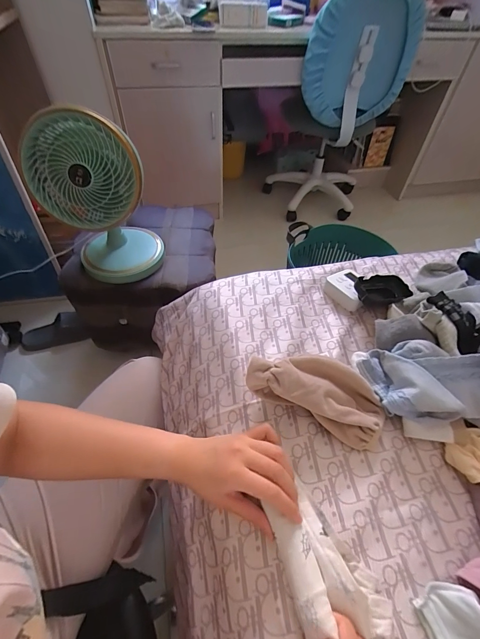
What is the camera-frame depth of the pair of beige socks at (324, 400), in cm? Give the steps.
Opposite edges: (251, 357), (381, 431)
Real size across the view ≈ 19.4 cm
Size in pixels = √((381 - 251)² + (431 - 357)²) = 150 px
Focal length ≈ 310 px
Distance from the camera = focal length · real size / size in pixels = 310 · 19.4 / 150 = 40.1 cm
